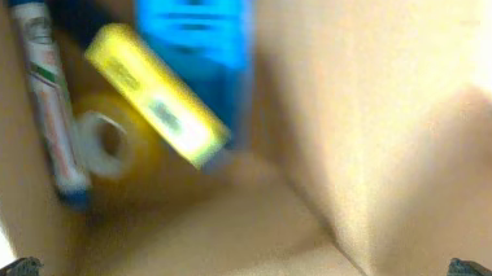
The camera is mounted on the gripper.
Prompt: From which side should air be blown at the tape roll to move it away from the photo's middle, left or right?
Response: Right.

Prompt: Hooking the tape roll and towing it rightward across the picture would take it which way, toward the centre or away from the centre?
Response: Toward the centre.

